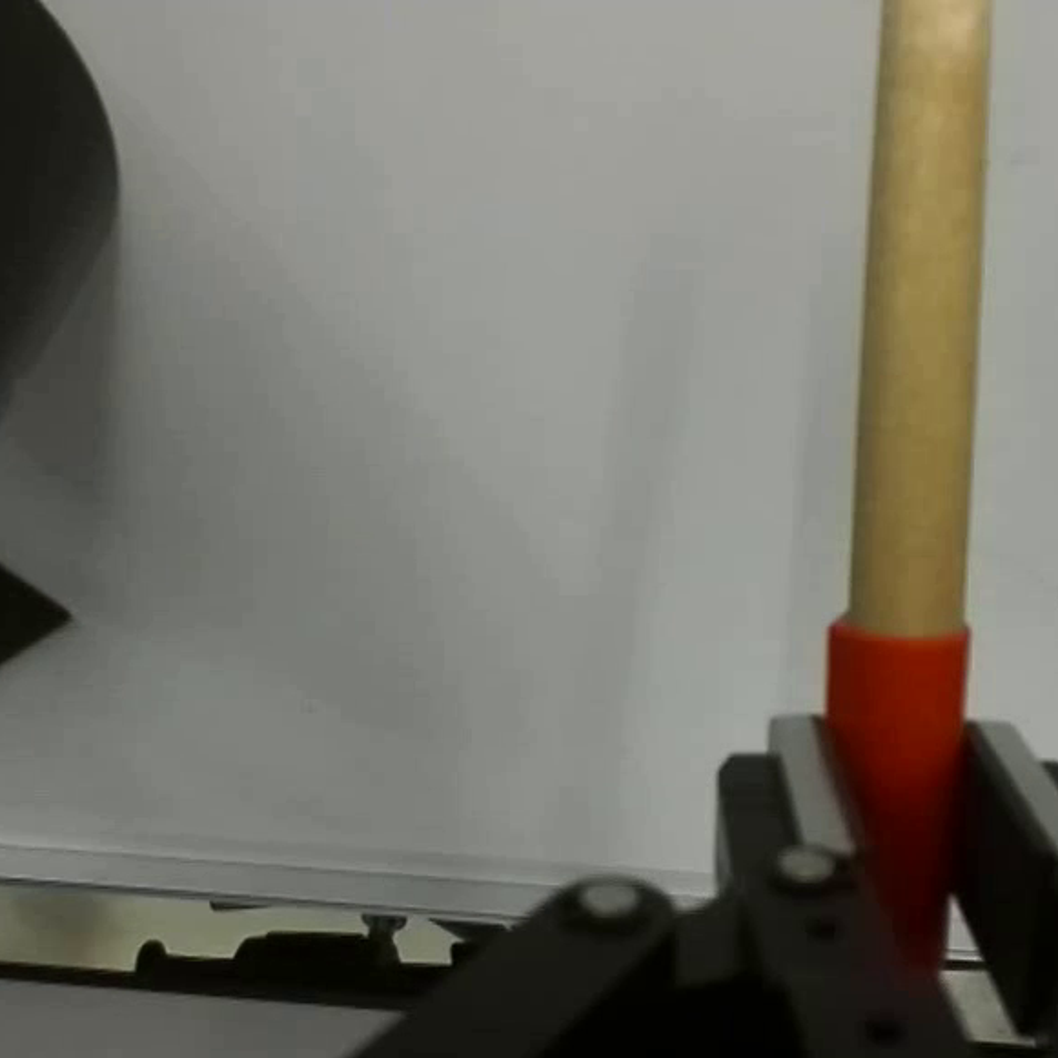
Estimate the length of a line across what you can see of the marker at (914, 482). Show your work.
True span: about 1.3 cm
Edges: (855, 478), (969, 486)
Span in pixels = sqrt((969 - 855)^2 + (486 - 478)^2) = 114 px
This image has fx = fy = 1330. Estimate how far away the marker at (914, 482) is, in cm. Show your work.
Depth = focal length * true span / span in pixels = 1330 * 1.3 / 114 = 15.2 cm
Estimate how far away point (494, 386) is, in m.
0.28
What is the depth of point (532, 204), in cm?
25.1
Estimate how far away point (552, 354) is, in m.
0.28
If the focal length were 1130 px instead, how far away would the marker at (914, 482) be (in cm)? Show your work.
Depth = focal length * true span / span in pixels = 1130 * 1.3 / 114 = 12.9 cm
